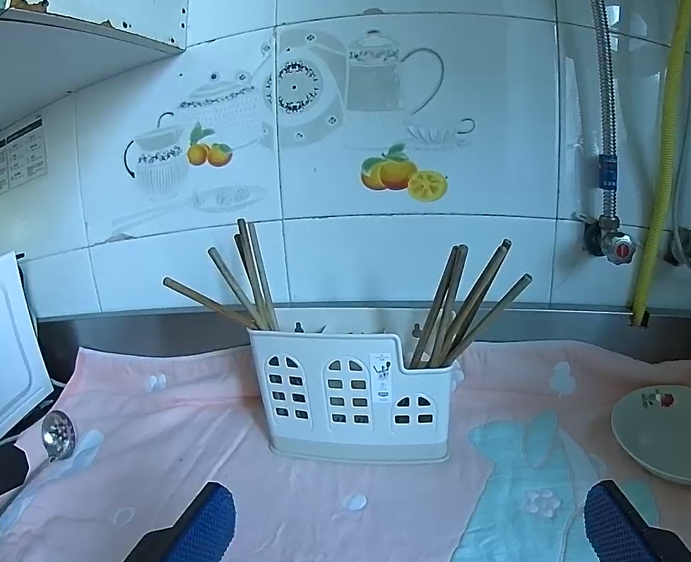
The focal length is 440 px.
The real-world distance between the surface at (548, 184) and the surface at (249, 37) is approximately 40.5 centimetres.
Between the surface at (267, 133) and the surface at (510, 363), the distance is 40.8 centimetres.
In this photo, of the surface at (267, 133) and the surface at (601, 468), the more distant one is the surface at (267, 133).
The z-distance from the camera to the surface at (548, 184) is 46.5 centimetres.
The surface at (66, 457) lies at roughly 43.8 centimetres from the camera.
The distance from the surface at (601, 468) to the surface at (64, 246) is 80.4 centimetres.
